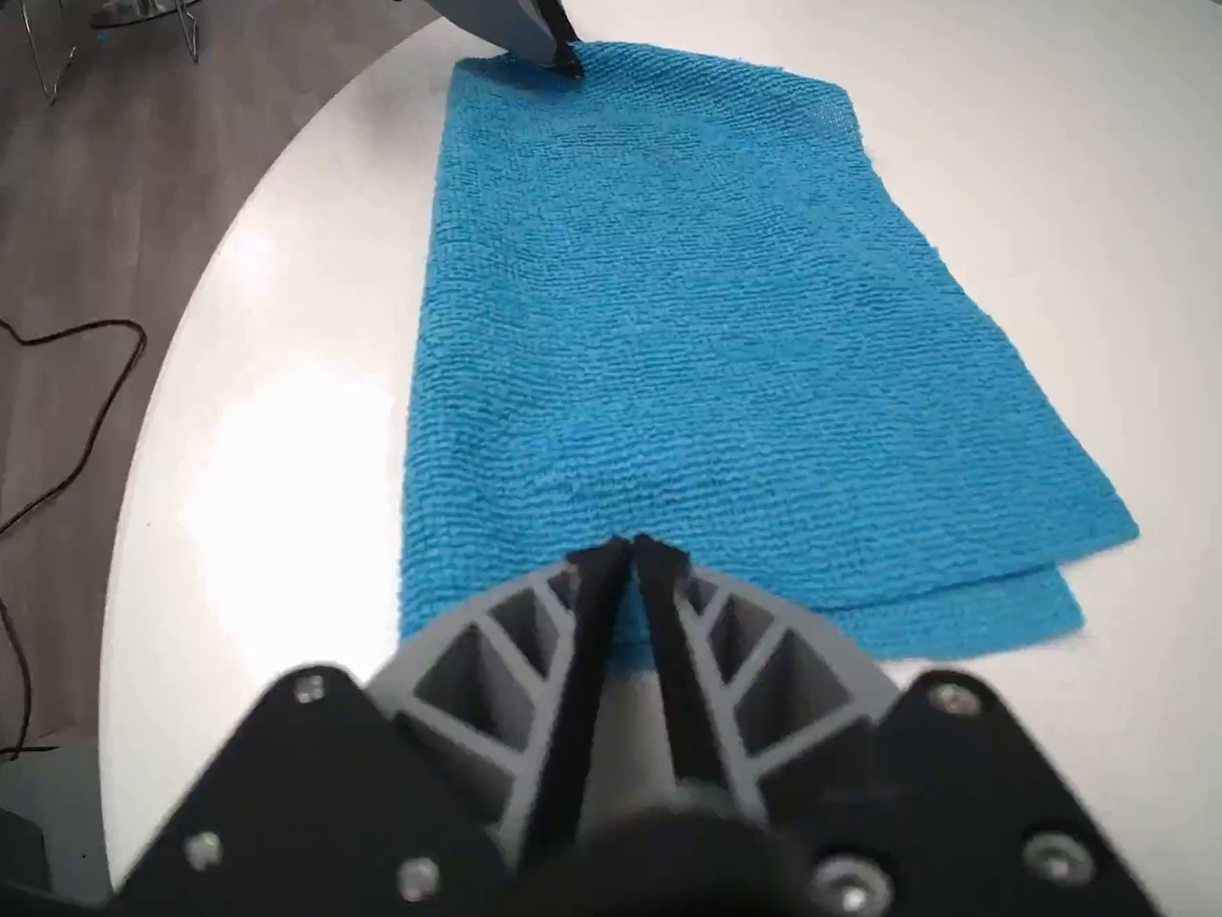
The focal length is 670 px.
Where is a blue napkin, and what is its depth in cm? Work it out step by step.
Position in the image: (689, 330)
Edge pixels: (418, 336), (1021, 362)
Apparent size = √((1021 - 418)² + (362 - 336)²) = 604 px
Actual size ≈ 14.9 cm
Depth = focal length × actual size / apparent size = 670 × 14.9 / 604 = 16.5 cm
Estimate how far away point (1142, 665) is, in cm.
11.1
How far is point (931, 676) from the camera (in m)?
0.072
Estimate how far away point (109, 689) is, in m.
0.102
